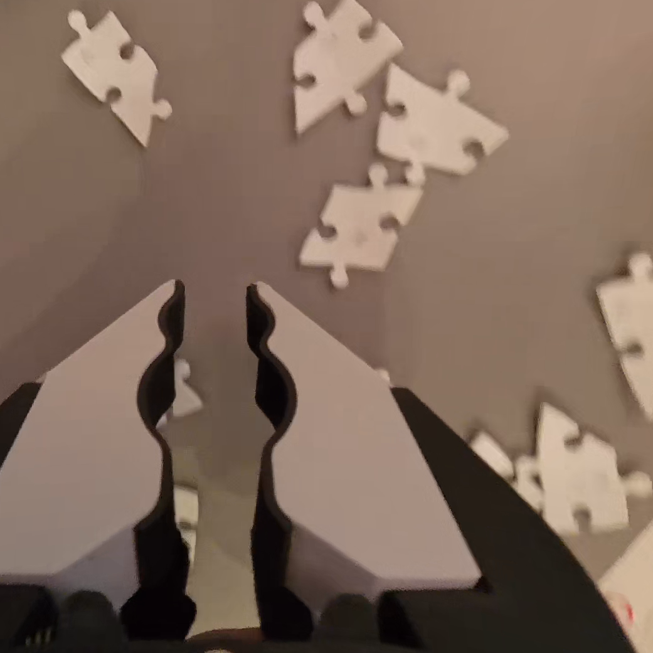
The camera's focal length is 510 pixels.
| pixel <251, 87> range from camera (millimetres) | 170 |
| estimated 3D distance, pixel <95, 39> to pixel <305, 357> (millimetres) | 145 |
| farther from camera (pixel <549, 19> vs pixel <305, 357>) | pixel <549, 19> |
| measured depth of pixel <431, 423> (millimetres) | 92 |
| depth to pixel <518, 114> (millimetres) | 173 |
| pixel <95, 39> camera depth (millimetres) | 165 |
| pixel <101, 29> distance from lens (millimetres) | 165 |
